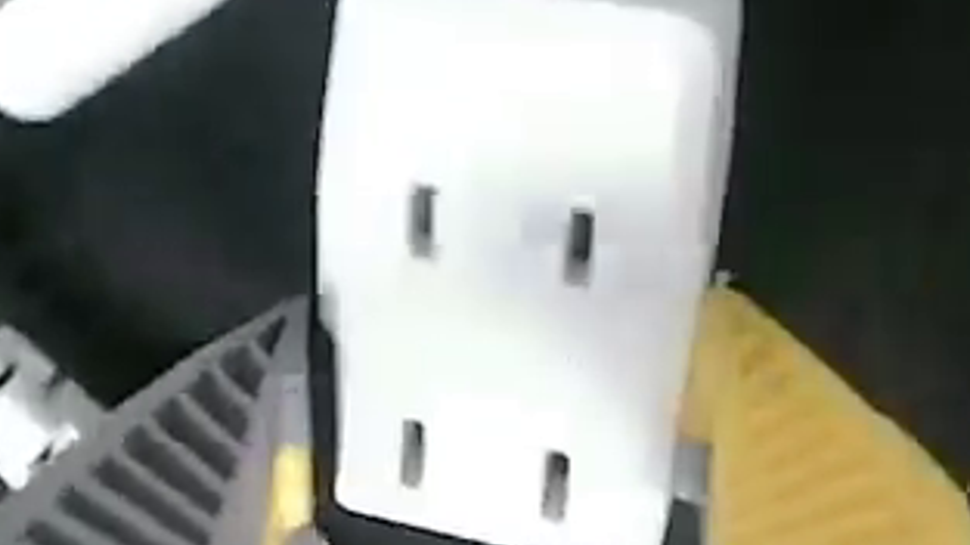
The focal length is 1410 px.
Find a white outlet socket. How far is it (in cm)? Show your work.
Location: (528, 181)
Edge pixels: (317, 176), (717, 226)
Apparent size = √((717 - 317)² + (226 - 176)²) = 403 px
Real size ≈ 3.1 cm
Distance = focal length · real size / apparent size = 1410 · 3.1 / 403 = 10.8 cm
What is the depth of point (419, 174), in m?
0.107
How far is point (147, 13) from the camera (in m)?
0.107
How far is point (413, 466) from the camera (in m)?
0.119
